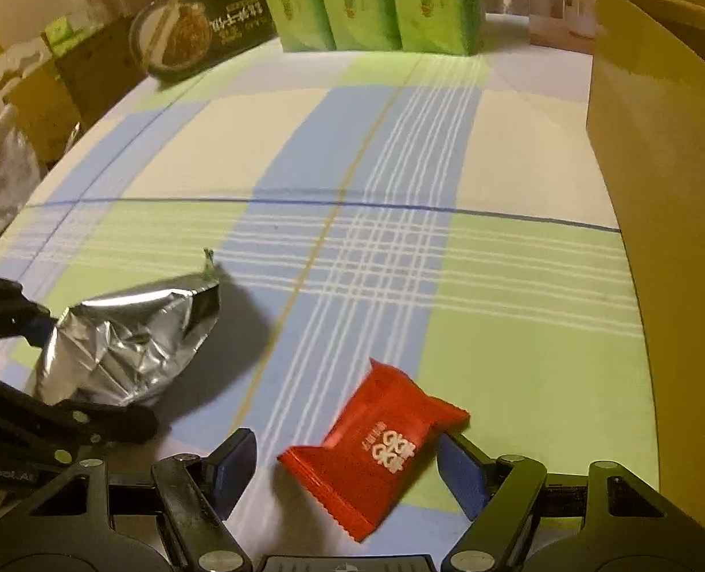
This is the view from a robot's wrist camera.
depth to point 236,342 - 22.2cm
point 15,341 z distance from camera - 26.1cm
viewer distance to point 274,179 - 31.4cm
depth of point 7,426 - 10.6cm
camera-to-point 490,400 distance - 17.8cm
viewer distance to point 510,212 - 24.9cm
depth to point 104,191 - 36.9cm
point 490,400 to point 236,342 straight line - 13.2cm
